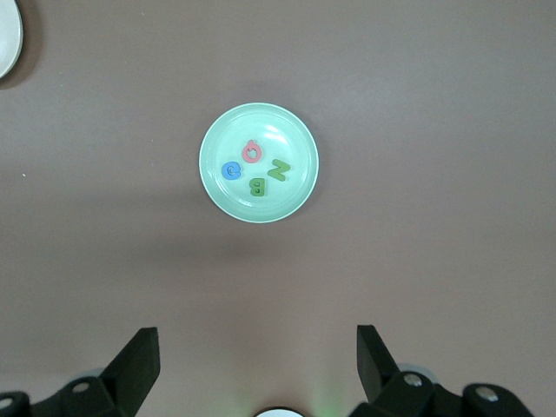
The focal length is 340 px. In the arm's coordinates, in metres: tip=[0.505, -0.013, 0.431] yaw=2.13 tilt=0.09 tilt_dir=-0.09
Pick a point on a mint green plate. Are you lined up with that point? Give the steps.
Mint green plate: pixel (257, 155)
Spot straight below the gripper: (285, 197)
Offset right in the picture ≈ -0.047 m
Offset up in the picture ≈ 0.072 m
Picture right, in the arm's axes = (cos(yaw), sin(yaw)) = (cos(2.13), sin(2.13)) = (-0.531, 0.848)
Picture up, in the arm's axes = (-sin(yaw), cos(yaw)) = (-0.848, -0.531)
Move = offset right · picture right + offset up · picture up = -0.047 · (-0.531, 0.848) + 0.072 · (-0.848, -0.531) = (-0.036, -0.078) m
New position = tip + move = (0.505, -0.013) + (-0.036, -0.078) = (0.469, -0.091) m
Length of the move = √((-0.036)² + (-0.078)²) = 0.086 m
Lined up (within 0.02 m)? 0.086 ≥ 0.02, so no
